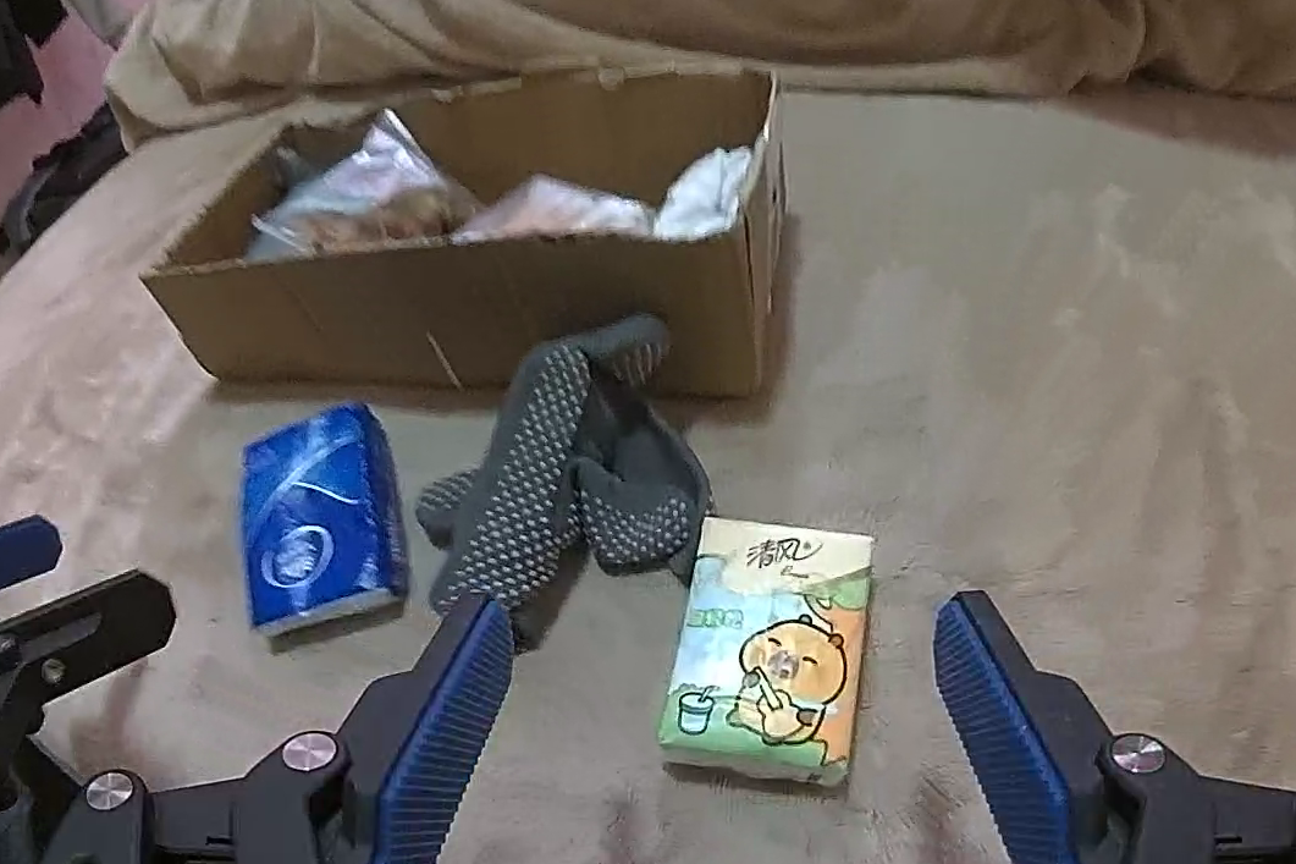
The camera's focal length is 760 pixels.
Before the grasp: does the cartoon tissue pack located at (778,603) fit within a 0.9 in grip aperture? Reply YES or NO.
NO
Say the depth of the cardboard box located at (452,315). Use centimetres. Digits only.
23.6
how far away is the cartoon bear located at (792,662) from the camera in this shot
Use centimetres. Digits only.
17.3
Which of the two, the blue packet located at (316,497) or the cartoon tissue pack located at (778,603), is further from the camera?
blue packet
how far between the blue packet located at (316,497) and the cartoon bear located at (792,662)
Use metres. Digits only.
0.162
